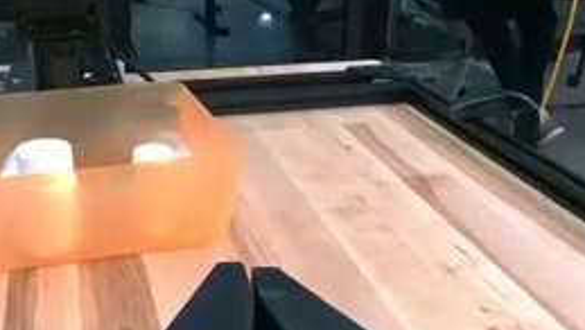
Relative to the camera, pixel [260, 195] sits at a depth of 58.1 cm.
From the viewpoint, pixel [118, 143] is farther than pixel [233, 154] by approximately 14.6 cm.
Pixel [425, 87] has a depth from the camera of 80.6 cm.
